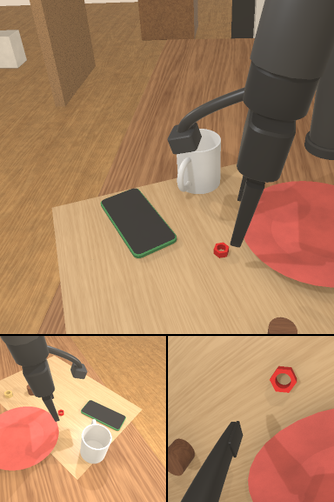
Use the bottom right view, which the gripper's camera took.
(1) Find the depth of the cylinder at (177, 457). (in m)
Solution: 0.205 metres
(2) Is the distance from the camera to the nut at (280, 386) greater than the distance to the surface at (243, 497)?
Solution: no
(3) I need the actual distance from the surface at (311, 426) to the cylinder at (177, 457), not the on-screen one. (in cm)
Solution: 14.1 centimetres
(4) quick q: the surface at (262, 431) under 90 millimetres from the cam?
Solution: no
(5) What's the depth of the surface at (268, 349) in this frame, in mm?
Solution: 156 millimetres
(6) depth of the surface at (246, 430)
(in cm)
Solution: 19.9 centimetres
